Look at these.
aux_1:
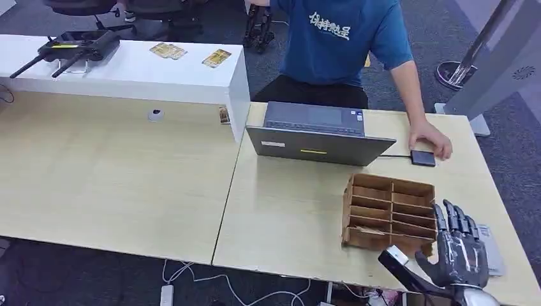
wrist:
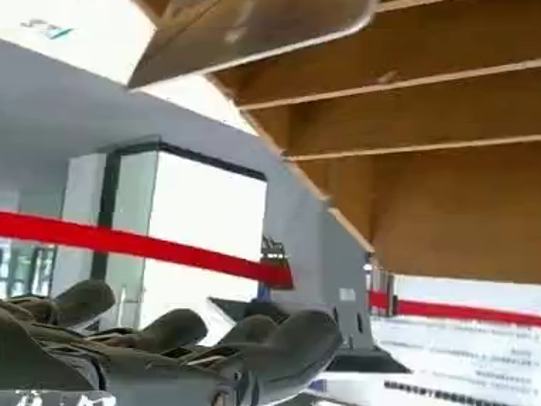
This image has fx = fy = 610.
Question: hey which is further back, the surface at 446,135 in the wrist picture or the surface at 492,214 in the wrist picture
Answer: The surface at 492,214 in the wrist picture.

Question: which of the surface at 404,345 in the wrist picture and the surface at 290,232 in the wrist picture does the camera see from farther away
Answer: The surface at 404,345 in the wrist picture.

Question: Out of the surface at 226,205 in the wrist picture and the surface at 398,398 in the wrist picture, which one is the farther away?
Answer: The surface at 398,398 in the wrist picture.

